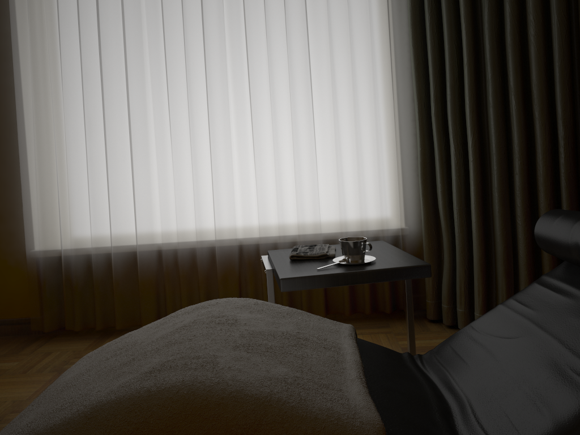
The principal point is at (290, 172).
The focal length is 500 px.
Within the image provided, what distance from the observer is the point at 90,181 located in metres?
2.68

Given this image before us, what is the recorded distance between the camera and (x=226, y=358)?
99 centimetres

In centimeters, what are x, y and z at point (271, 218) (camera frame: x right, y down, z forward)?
(-10, 25, 270)

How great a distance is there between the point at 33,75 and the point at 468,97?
88.1 inches

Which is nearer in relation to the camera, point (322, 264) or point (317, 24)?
point (322, 264)

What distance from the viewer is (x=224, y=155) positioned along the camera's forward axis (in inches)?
105

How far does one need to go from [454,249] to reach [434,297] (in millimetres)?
279

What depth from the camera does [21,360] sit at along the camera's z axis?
244cm

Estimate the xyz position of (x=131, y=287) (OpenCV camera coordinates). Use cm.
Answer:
(-87, 63, 274)

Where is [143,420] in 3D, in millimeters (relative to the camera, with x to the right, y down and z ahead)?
(-249, 420, 847)

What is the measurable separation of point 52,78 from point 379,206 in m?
1.89

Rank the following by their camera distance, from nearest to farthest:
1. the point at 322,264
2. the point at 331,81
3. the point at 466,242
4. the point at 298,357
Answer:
the point at 298,357 < the point at 322,264 < the point at 466,242 < the point at 331,81

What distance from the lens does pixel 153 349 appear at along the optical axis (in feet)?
3.59

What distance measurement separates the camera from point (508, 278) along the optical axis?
223cm

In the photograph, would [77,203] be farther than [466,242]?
Yes

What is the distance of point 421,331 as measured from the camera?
2470 mm

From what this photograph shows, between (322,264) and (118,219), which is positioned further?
(118,219)

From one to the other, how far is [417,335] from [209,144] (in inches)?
56.7

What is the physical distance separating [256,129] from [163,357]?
176cm

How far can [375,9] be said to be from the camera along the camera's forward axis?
2650 mm

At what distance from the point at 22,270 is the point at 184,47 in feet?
5.10

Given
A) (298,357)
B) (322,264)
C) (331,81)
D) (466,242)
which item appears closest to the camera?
(298,357)

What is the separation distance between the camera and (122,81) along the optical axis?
8.88 feet
